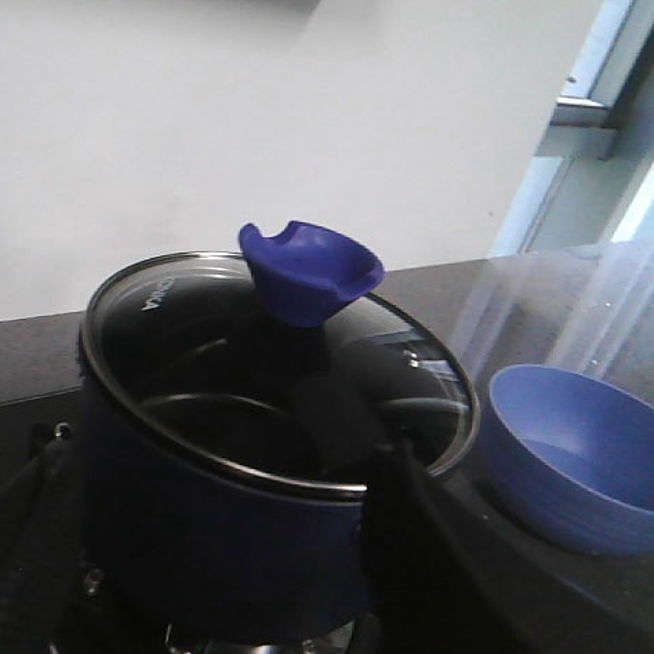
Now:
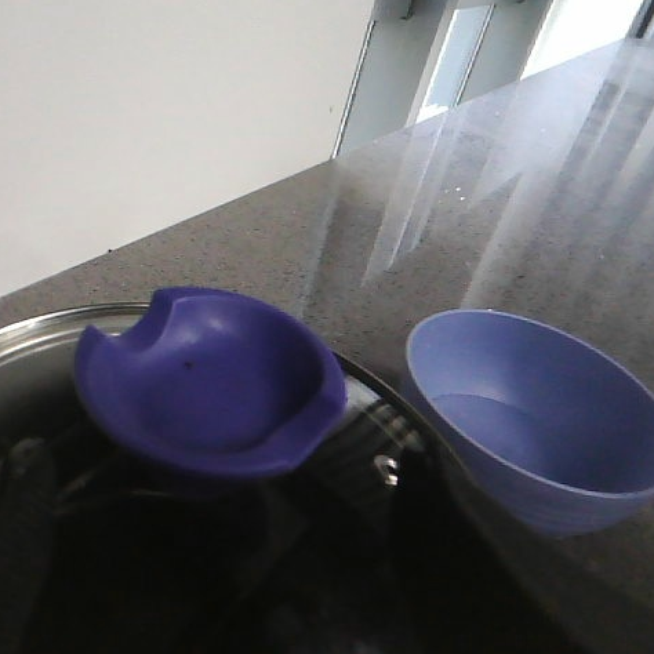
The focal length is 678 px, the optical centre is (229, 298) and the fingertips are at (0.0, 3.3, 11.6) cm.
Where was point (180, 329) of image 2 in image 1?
[294, 238]
